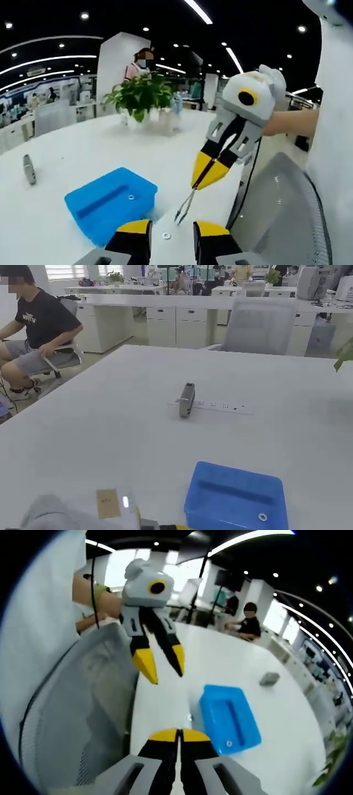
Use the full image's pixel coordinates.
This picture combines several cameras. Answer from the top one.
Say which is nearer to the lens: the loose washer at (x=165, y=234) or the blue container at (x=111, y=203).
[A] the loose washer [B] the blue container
[A] the loose washer
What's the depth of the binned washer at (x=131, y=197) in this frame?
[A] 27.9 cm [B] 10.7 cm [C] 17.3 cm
[A] 27.9 cm
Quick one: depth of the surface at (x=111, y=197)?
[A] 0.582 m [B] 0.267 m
[B] 0.267 m
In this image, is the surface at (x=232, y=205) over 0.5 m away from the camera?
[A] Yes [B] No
[B] No
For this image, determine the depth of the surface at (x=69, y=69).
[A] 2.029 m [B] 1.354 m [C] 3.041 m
[C] 3.041 m
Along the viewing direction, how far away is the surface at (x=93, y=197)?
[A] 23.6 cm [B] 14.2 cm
[A] 23.6 cm
